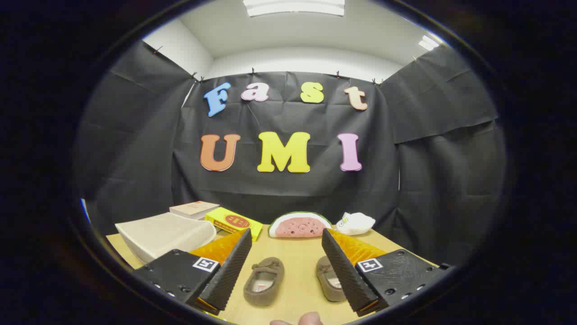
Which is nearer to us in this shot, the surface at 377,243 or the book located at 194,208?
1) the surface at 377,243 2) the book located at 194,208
1)
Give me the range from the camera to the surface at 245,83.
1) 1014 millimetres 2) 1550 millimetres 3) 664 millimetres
1)
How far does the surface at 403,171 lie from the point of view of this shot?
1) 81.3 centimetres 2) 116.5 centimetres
1)
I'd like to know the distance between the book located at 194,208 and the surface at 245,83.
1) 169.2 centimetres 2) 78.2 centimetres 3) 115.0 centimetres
3)
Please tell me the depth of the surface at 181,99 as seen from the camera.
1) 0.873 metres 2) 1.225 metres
1)
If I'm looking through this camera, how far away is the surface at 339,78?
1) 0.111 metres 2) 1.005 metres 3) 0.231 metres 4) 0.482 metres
2)
